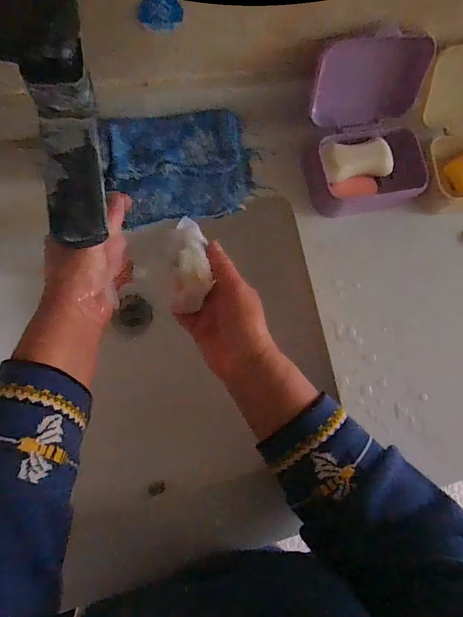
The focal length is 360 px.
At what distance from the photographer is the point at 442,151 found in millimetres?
447

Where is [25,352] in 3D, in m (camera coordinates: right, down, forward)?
(-0.158, 0.033, 0.279)

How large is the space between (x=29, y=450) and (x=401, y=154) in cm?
47.4

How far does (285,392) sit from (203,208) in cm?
22.7

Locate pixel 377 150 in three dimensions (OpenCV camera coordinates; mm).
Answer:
(170, -185, 426)

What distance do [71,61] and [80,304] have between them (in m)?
0.179

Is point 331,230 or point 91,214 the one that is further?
point 331,230

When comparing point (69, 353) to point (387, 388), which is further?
point (387, 388)

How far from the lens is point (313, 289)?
418 millimetres

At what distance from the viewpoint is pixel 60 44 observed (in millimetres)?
253

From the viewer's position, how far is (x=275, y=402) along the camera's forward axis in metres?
0.302

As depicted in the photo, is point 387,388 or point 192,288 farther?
point 387,388

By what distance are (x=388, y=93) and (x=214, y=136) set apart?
20.6 centimetres

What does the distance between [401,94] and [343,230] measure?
168 mm

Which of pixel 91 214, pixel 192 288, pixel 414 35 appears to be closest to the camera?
pixel 91 214

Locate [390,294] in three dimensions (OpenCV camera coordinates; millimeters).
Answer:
(188, -16, 431)

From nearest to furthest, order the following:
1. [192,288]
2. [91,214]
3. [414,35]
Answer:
[91,214] → [192,288] → [414,35]

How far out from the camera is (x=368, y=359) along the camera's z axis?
41.3 centimetres

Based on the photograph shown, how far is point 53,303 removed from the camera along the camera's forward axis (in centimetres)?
29.5

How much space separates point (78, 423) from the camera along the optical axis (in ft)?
0.951

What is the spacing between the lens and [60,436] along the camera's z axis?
0.867ft

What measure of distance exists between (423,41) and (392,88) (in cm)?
4.8

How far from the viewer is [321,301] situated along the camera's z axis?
16.38 inches
